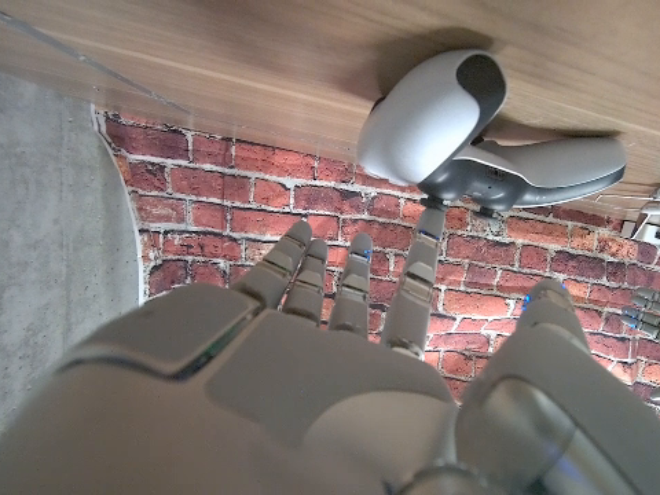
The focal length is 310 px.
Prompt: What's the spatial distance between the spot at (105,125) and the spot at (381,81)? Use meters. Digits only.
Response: 0.689

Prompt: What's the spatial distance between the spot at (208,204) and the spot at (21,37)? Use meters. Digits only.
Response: 0.539

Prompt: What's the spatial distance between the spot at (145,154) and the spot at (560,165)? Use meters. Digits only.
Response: 0.821

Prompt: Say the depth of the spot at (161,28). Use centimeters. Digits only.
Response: 16.9

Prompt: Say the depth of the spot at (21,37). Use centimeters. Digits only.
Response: 26.0

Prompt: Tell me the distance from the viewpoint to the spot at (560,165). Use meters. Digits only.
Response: 0.166

